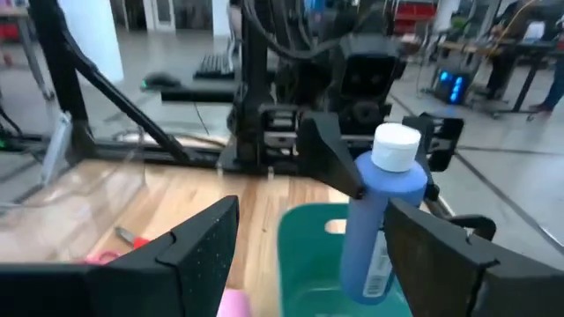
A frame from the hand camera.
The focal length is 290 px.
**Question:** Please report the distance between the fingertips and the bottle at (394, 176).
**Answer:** 99mm away.

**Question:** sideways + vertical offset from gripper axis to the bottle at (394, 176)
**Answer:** Go 62mm right and 20mm down.

